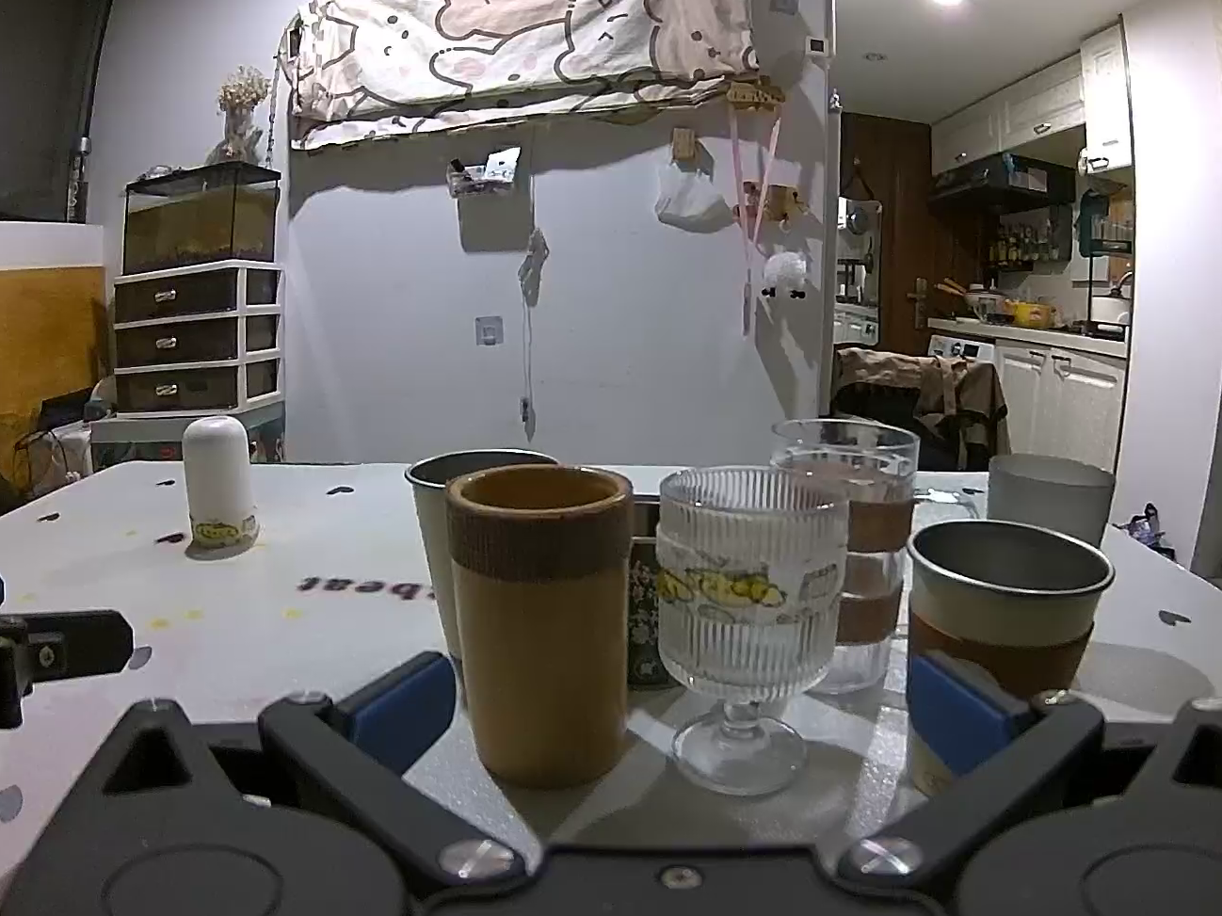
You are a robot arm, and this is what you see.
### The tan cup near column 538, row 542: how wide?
6.5 centimeters

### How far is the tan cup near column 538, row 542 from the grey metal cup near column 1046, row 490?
25.4 centimeters

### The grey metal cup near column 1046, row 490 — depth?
33.0 centimeters

